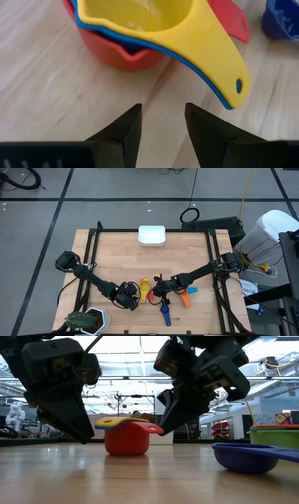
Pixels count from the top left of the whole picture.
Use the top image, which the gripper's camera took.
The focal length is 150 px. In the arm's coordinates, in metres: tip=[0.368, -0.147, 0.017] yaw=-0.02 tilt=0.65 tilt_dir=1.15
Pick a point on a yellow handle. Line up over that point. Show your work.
Yellow handle: at (219, 60)
Going straight down, the gripper lands at: (155, 113)
Gap right in the image ≈ 0.022 m
Gap up in the image ≈ 0.027 m
Image right, in the arm's axes = (cos(yaw), sin(yaw)) = (cos(-0.02), sin(-0.02)) = (1.000, -0.020)
Image up, in the arm's axes = (-sin(yaw), cos(yaw)) = (0.020, 1.000)
Move = gap right · image right + gap up · image up = 0.022 · (1.000, -0.020) + 0.027 · (0.020, 1.000) = (0.023, 0.027) m
New position = tip + move = (0.368, -0.147) + (0.023, 0.027) = (0.391, -0.120) m
Distance to move = √(0.023² + 0.027²) = 0.035 m
Lined up to begin with (within 0.02 m)? 0.035 ≥ 0.02, so no
